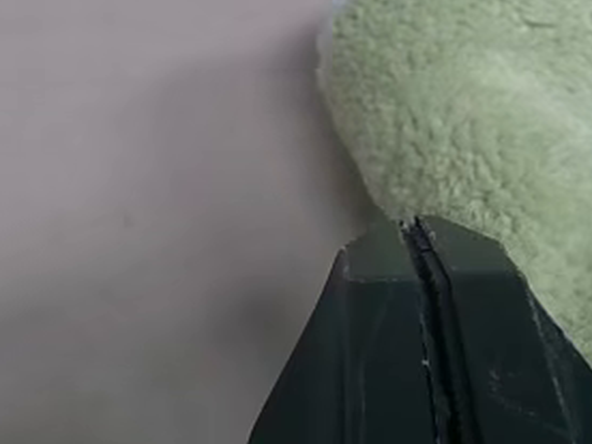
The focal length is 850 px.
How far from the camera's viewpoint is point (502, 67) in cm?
11.7

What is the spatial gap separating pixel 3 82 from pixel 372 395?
0.439 feet

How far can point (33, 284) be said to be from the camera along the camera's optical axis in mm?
142

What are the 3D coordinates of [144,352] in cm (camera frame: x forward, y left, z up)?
(13.2, 2.3, -2.0)

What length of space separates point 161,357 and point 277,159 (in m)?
0.043

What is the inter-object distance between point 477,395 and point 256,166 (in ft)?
0.311

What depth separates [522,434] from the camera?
0.204 feet

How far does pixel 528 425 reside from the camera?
6.3 centimetres

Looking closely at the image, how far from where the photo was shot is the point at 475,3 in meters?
0.121

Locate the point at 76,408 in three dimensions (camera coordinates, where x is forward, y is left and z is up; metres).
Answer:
(0.126, 0.032, -0.027)

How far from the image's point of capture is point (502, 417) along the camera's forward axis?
0.063m

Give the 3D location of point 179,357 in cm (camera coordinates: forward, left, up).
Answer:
(13.1, 1.8, -2.1)

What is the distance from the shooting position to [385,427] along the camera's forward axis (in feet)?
0.209

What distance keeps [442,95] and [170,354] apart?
57mm

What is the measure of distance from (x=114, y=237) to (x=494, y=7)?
74mm

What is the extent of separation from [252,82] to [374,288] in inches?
4.00

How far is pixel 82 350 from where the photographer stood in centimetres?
13.3

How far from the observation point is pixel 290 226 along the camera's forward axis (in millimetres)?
143
